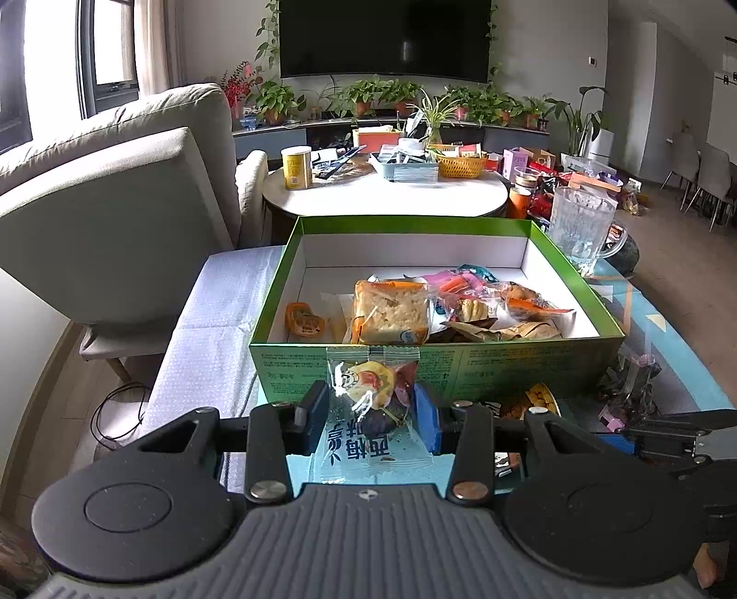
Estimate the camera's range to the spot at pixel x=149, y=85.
Roughly 151.1 cm.
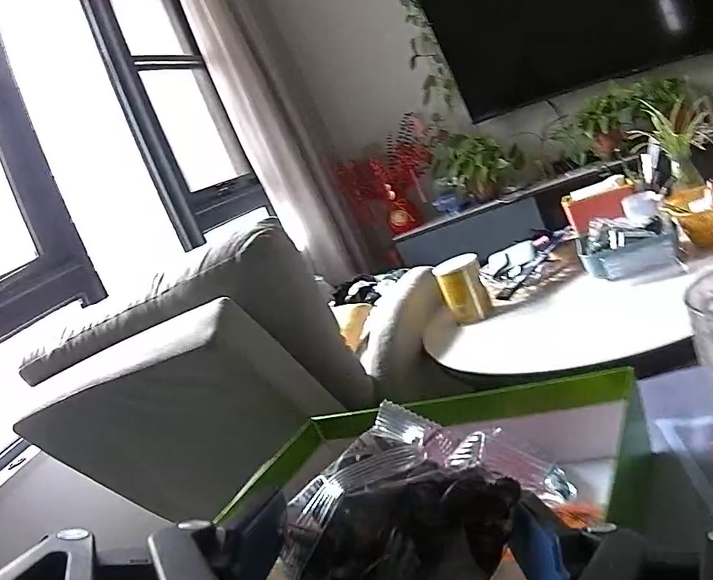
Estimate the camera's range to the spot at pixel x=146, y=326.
Roughly 78.5 cm.
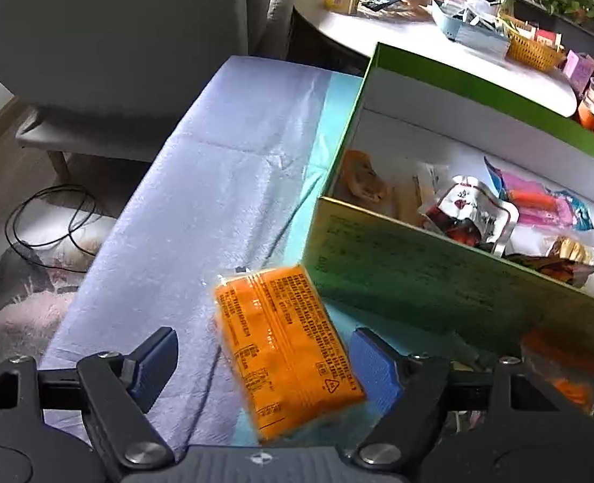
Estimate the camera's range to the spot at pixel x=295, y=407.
Roughly 14.4 cm.
